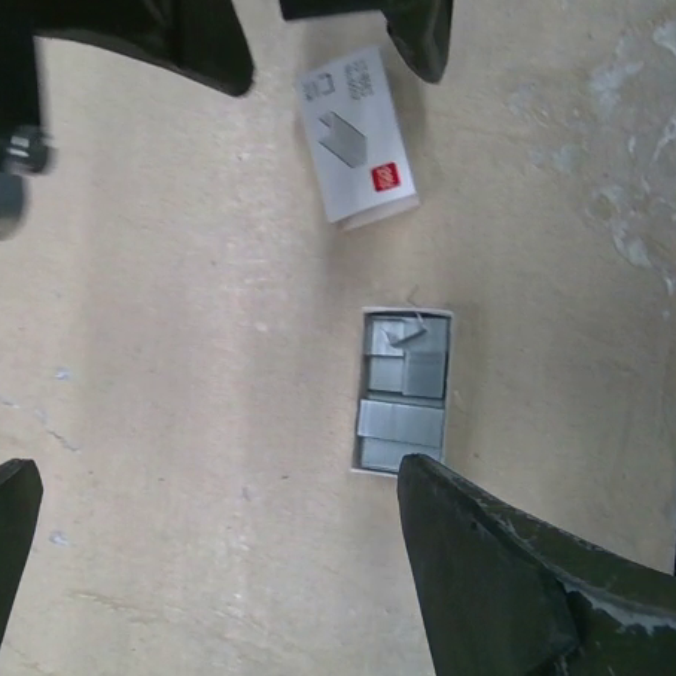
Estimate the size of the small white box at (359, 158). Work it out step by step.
Physical span ≈ 5.6 cm
Endpoints: (334, 61), (375, 220)
Apparent span = √((375 - 334)² + (220 - 61)²) = 164 px
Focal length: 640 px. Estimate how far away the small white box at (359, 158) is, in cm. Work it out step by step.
Distance from the camera = focal length · physical span / apparent span = 640 · 5.6 / 164 = 21.9 cm
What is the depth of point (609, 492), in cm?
19.4
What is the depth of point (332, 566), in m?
0.228
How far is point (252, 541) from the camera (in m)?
0.240
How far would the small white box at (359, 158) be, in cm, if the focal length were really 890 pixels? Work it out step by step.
Distance from the camera = focal length · physical span / apparent span = 890 · 5.6 / 164 = 30.4 cm
